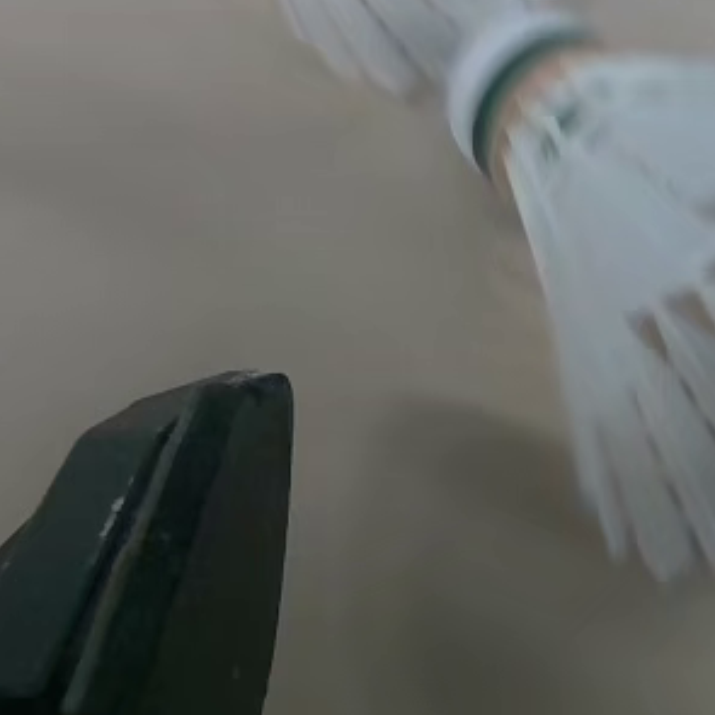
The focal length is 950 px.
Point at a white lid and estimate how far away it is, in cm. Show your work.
Pixel: (507, 37)
Edge pixels: (451, 129), (547, 13)
Apparent span = √((547 − 451)² + (129 − 13)²) = 151 px
True span ≈ 2.1 cm
Distance = focal length × true span / apparent span = 950 × 2.1 / 151 = 13.2 cm
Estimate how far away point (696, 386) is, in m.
0.116
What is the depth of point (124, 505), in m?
0.066
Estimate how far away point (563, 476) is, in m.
0.118
